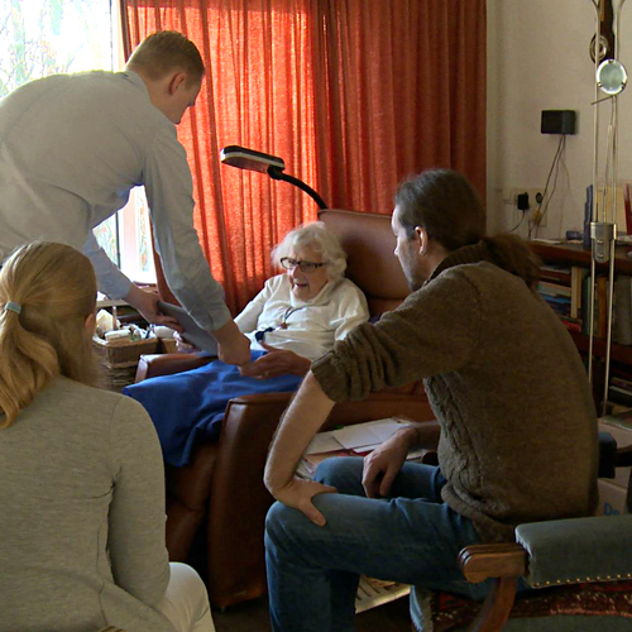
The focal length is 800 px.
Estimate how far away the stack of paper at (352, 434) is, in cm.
221.9
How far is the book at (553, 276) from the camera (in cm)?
315.8
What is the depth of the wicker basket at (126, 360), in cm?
331.2
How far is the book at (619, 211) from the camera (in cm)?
294.5
